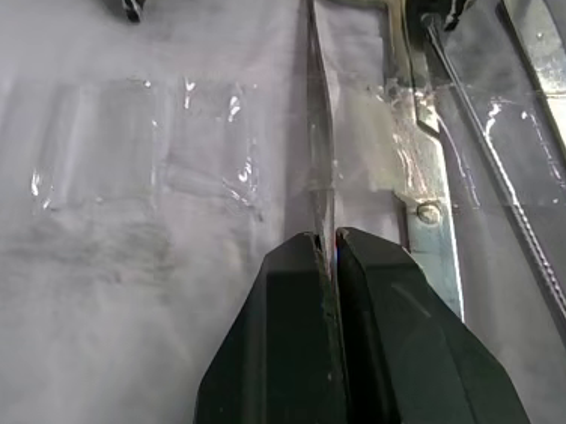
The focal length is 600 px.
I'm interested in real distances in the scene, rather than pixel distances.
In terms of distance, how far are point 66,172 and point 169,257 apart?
32 millimetres

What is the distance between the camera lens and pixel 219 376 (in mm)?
66

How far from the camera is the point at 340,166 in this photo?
125 millimetres

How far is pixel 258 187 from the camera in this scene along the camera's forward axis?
12.5 cm

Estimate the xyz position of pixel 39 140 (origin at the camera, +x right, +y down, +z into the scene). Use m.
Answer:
(-0.055, -0.016, 0.132)

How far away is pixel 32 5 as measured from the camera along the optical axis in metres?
0.155

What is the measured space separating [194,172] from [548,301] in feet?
0.244

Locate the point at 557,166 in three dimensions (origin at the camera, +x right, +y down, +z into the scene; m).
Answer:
(0.058, -0.010, 0.125)

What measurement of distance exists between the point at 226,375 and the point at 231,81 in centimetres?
9.1

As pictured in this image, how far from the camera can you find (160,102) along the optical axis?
0.457 ft

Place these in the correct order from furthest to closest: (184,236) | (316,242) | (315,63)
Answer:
(315,63) > (184,236) > (316,242)

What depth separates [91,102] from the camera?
0.139 metres

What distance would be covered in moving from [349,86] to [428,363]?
0.086m

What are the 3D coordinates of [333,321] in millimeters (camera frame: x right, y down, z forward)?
(6, 13, 73)

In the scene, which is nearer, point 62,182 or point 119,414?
point 119,414

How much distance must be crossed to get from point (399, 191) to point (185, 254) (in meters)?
0.045

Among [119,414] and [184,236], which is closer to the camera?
[119,414]

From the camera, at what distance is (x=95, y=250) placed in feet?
0.387

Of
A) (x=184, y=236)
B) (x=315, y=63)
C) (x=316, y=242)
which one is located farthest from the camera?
(x=315, y=63)

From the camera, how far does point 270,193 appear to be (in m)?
0.124

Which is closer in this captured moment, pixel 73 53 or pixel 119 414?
pixel 119 414

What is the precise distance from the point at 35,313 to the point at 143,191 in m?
0.033

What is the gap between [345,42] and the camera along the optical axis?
0.147m
